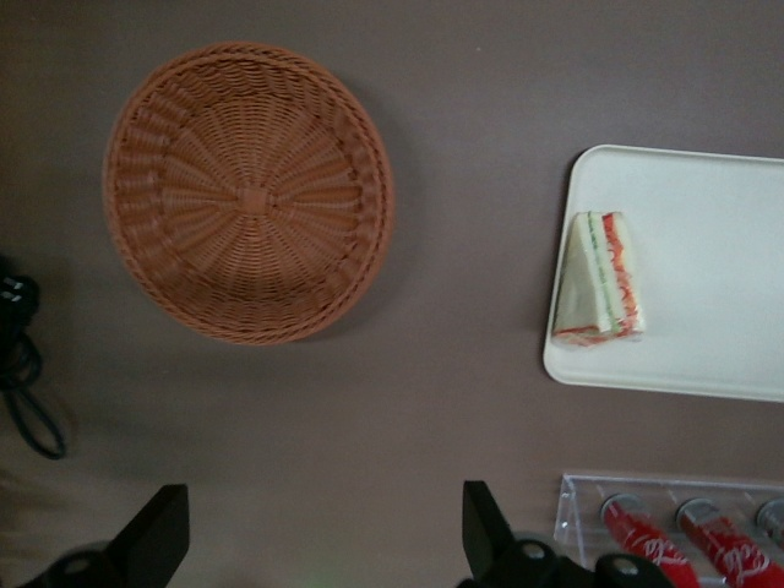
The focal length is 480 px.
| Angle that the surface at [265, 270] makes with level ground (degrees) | 4 |
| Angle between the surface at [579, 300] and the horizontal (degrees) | 84 |
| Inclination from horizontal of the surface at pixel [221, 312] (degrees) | 50 |
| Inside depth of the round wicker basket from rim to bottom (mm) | 48 |
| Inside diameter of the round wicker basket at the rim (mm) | 277 |
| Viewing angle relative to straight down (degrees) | 11 |
